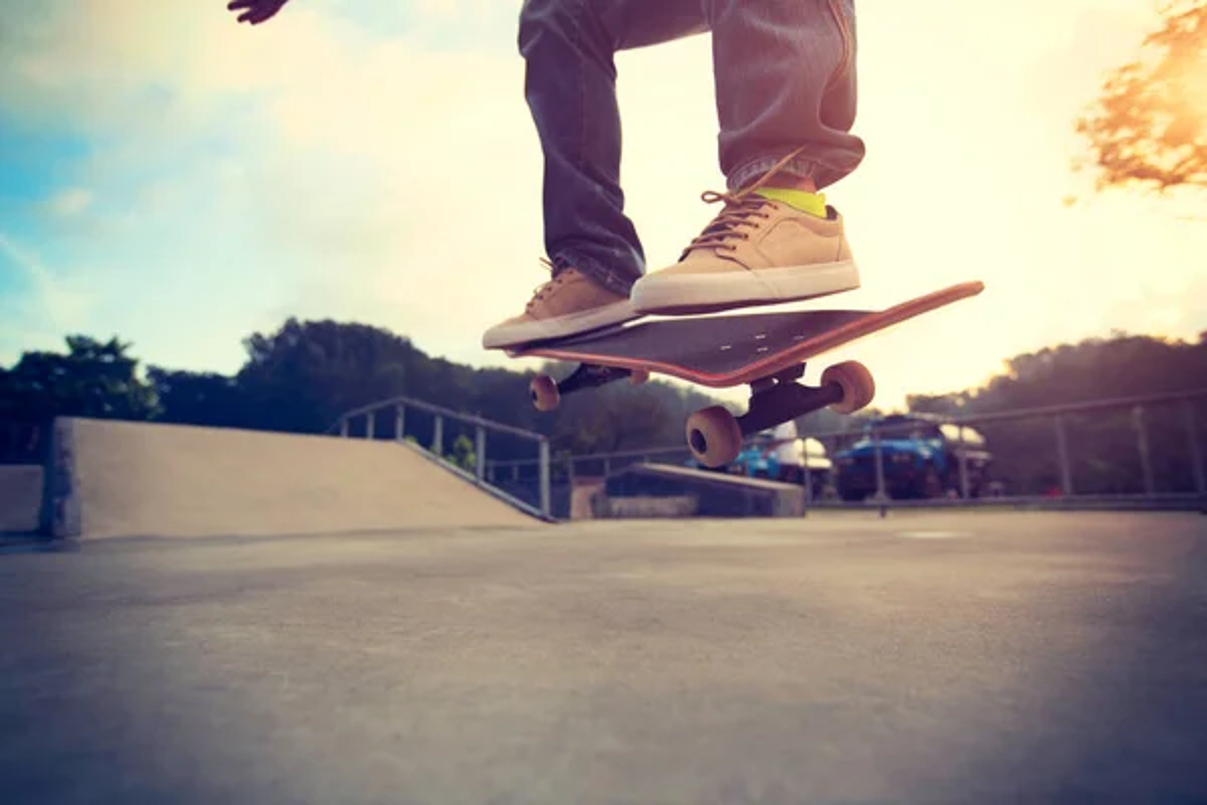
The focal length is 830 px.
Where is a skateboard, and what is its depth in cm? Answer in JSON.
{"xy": [733, 363], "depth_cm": 99.1}
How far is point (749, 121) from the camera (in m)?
1.016
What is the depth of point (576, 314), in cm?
123.9
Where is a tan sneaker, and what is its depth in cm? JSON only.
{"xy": [753, 260], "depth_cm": 99.6}
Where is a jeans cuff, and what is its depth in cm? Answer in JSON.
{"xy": [767, 164], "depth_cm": 102.9}
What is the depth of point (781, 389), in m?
1.043
